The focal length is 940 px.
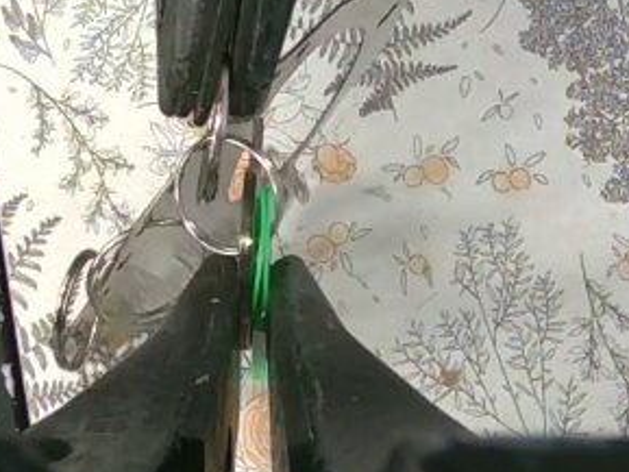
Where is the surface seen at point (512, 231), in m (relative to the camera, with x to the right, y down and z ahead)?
(0.084, -0.003, 0.413)

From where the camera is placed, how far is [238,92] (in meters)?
0.137

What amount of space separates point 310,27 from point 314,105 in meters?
0.039

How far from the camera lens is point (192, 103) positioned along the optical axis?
0.453 ft

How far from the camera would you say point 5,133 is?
0.432m

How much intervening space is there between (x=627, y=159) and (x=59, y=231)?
0.831 ft

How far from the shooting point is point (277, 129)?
427mm

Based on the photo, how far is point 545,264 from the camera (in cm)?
41.0

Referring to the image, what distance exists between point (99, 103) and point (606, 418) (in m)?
0.260

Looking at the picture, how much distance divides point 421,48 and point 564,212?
0.097 meters

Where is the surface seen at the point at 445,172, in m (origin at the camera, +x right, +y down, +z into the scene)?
(0.057, -0.029, 0.419)

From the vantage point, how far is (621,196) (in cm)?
41.4

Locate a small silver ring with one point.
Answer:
(223, 205)

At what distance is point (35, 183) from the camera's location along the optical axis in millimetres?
426

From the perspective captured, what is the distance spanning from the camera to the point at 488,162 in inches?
16.51
